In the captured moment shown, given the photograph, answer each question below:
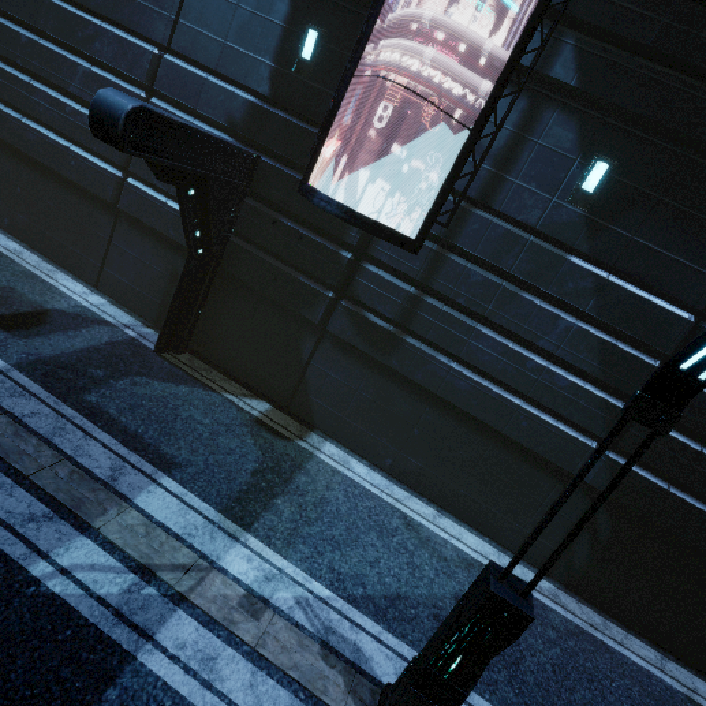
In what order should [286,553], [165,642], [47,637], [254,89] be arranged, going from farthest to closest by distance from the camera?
1. [254,89]
2. [286,553]
3. [165,642]
4. [47,637]

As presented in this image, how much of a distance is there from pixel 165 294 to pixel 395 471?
6.99 metres

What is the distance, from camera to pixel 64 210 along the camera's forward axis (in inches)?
439

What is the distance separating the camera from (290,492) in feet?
26.6

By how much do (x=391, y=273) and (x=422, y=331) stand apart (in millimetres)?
1365

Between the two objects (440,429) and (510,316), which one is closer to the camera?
(510,316)

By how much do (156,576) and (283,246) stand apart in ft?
21.1

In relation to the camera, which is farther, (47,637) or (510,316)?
(510,316)

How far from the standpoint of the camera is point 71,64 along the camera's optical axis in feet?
32.7

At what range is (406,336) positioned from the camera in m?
9.06

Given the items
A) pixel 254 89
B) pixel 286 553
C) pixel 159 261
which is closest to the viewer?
pixel 286 553

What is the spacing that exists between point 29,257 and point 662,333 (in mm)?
14493

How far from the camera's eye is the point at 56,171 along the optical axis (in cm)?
1074

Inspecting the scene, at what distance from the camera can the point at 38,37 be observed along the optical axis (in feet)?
33.4

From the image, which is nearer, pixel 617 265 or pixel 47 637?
pixel 47 637

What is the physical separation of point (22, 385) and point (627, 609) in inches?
480

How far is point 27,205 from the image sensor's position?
11482 mm

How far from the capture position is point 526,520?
30.6ft

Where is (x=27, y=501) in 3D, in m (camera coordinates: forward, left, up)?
(5.73, 4.18, -1.90)

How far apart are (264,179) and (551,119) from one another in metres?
5.67

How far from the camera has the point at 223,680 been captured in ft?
16.3

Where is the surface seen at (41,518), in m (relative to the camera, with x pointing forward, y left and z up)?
(5.62, 3.92, -2.07)

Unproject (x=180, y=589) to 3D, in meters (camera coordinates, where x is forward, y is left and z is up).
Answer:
(5.61, 2.15, -2.95)
